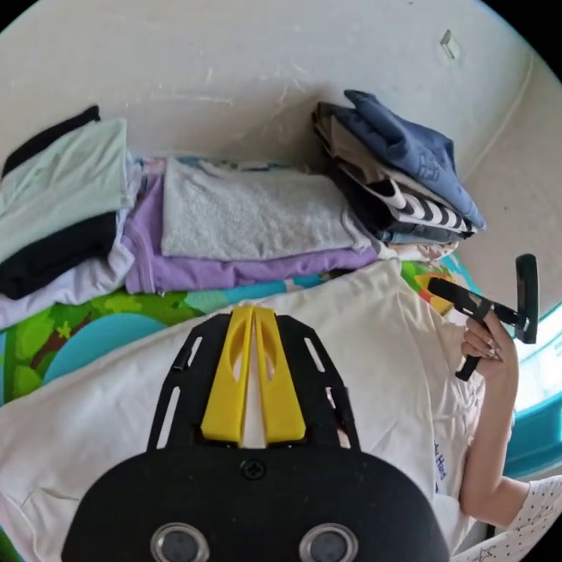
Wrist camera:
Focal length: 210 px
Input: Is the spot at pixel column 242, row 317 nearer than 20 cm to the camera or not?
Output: yes
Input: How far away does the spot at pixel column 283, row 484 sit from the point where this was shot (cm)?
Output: 3.7 cm
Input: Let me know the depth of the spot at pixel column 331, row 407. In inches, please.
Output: 2.5 in
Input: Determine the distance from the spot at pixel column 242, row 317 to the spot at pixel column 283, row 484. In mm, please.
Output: 80 mm
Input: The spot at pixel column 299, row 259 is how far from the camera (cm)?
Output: 29.6 cm
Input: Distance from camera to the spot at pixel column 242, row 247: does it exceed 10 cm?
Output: yes
